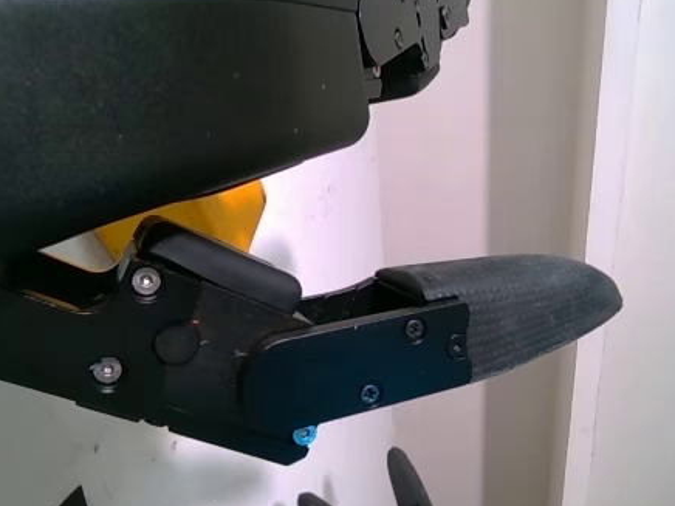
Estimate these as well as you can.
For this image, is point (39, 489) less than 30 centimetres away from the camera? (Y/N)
Y
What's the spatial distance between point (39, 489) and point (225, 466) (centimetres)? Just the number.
12.4
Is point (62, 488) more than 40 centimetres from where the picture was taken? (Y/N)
N
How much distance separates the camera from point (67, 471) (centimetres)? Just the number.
18.3
